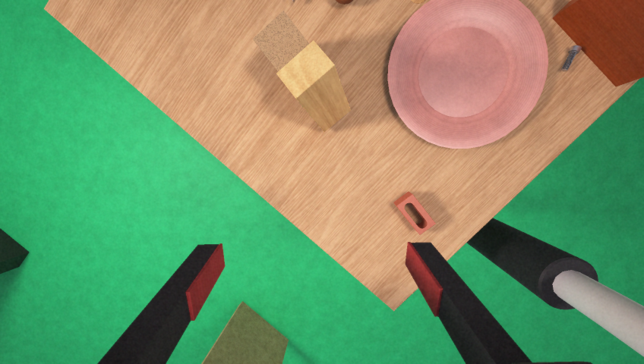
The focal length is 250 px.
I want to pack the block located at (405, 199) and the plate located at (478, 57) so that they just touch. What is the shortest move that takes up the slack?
0.084 meters
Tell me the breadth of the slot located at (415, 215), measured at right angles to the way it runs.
0.015 meters
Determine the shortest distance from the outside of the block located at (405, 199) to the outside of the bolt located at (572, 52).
0.282 meters
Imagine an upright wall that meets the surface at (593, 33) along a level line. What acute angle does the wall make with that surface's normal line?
73 deg
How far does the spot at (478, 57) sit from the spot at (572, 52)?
0.129 meters
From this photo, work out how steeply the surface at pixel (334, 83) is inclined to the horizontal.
74 deg
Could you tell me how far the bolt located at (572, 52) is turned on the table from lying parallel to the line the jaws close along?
68 deg
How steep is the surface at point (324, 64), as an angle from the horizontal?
16 deg
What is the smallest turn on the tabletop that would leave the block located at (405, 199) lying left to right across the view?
51 deg
